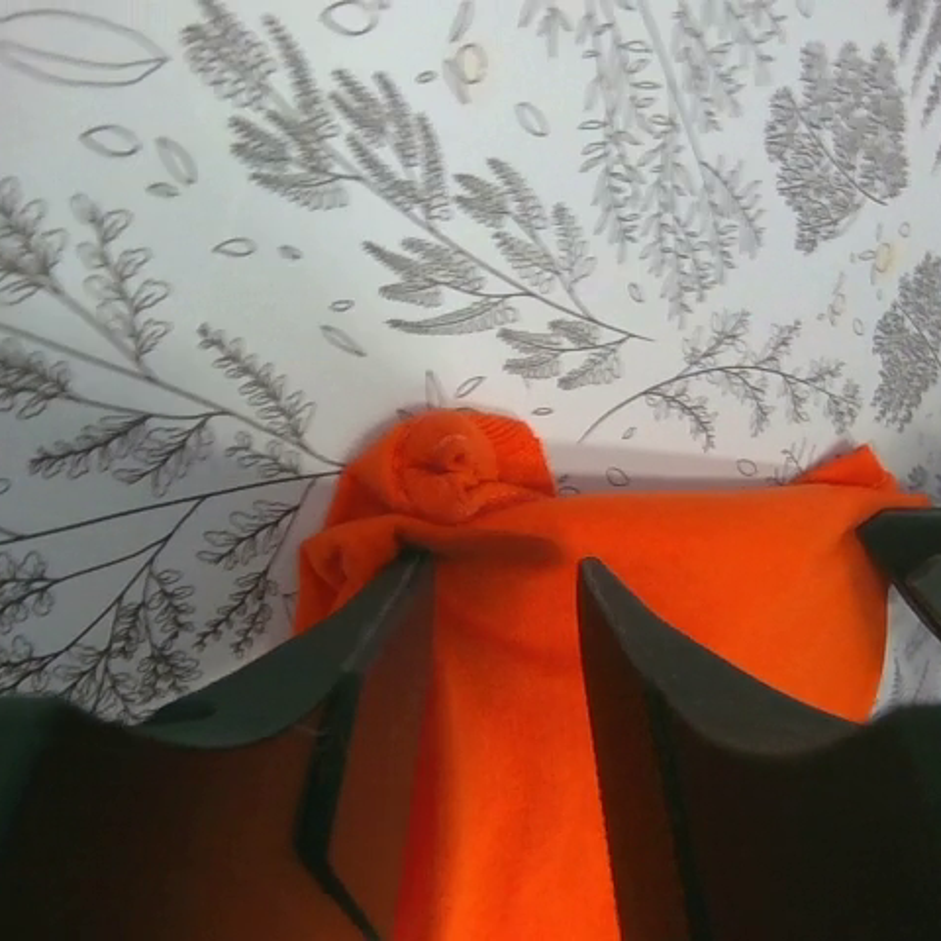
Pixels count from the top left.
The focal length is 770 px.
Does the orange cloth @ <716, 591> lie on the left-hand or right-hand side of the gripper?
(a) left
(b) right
b

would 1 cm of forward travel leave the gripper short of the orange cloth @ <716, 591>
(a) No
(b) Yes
b

